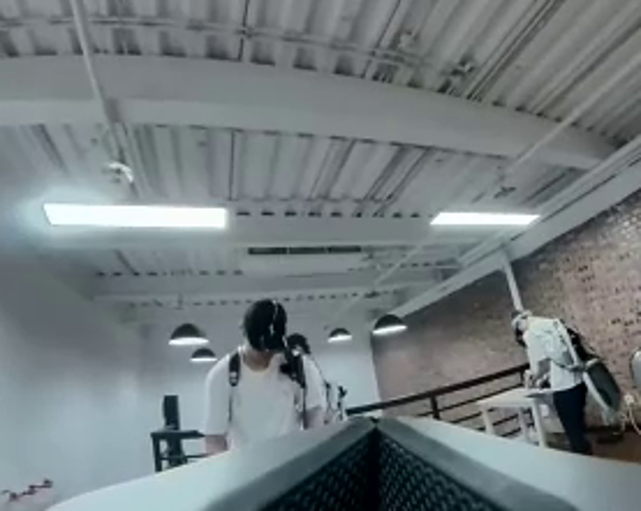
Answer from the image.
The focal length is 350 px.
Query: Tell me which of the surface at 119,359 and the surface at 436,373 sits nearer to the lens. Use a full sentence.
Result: Comparing the surface at 119,359 with the surface at 436,373, the nearer to the camera is the surface at 119,359.
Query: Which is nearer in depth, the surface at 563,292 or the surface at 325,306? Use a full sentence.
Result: The surface at 563,292 and the surface at 325,306 differ in depth, and the closer of them is the surface at 563,292.
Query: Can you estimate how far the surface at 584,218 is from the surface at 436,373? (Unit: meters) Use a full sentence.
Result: Going straight from the surface at 436,373 to the surface at 584,218 covers 3.95 m.
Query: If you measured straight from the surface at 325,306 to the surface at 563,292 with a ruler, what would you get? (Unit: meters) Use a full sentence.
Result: Measured in 3D, the distance from the surface at 325,306 to the surface at 563,292 is 3.87 m.
